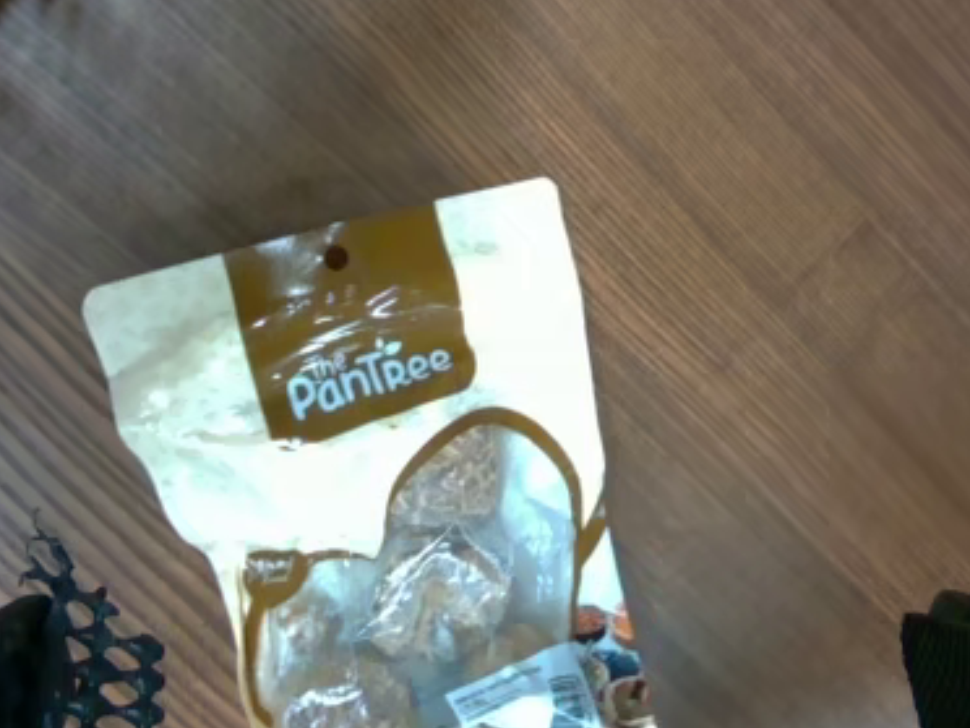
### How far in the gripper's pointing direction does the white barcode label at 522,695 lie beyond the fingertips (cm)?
12.4cm

